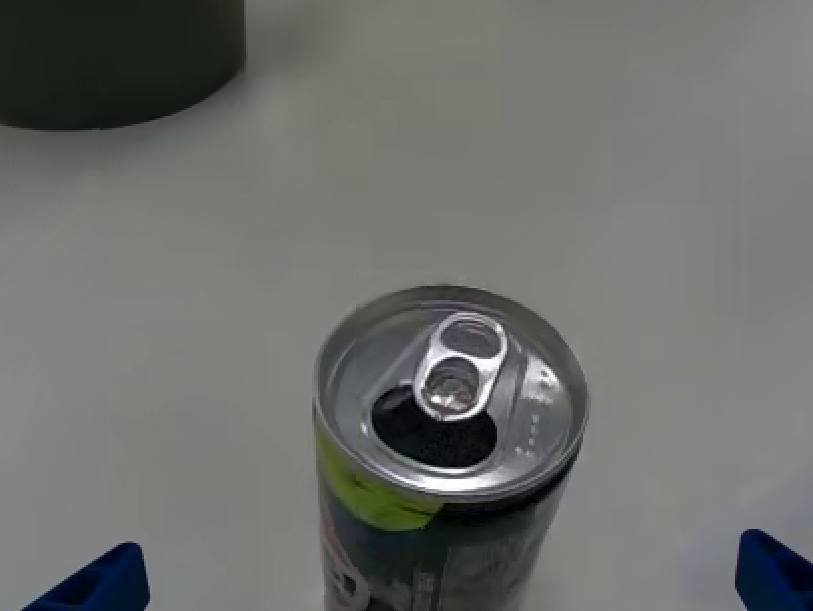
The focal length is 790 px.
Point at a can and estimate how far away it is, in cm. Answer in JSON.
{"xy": [449, 497], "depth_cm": 13.5}
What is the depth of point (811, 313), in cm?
32.4
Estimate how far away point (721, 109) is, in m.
0.432
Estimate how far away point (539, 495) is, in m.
0.142
